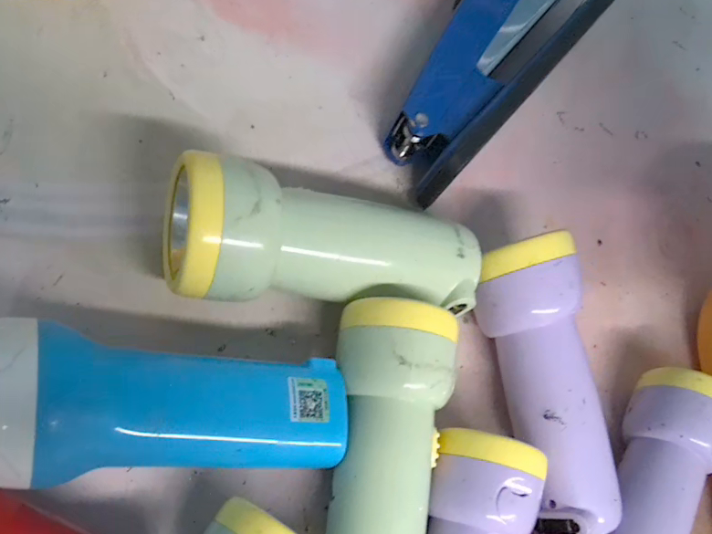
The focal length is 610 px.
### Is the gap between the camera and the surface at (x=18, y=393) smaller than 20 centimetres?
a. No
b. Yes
b

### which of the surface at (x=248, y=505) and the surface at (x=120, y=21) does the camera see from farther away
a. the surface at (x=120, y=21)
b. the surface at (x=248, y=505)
a

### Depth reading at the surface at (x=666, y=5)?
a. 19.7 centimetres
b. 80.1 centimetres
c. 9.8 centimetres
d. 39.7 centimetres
d

